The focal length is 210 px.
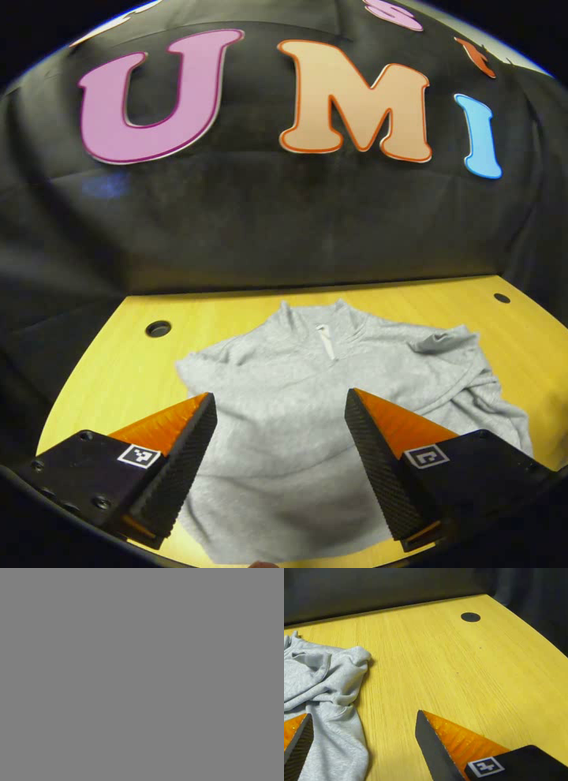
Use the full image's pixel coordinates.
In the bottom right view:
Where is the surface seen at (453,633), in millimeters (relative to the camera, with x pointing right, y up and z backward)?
(70, 107, -500)

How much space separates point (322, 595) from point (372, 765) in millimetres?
535

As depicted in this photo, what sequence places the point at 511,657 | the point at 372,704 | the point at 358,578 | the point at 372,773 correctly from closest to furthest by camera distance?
the point at 372,773, the point at 372,704, the point at 511,657, the point at 358,578

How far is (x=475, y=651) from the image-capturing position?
44.6 cm

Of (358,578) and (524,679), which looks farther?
(358,578)

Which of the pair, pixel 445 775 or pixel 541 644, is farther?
pixel 541 644

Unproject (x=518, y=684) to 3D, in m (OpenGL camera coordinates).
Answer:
(0.176, -0.029, -0.371)

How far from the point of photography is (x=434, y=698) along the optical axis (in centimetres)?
36.0

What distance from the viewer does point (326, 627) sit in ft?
1.792

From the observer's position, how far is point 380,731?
12.14 inches

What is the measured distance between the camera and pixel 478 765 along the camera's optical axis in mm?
90

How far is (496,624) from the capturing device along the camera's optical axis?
1.713 feet

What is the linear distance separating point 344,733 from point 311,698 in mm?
90

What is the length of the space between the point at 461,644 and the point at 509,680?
149 millimetres

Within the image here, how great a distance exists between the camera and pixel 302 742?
0.112 meters

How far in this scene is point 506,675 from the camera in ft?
1.277

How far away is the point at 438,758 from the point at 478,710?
0.238 meters
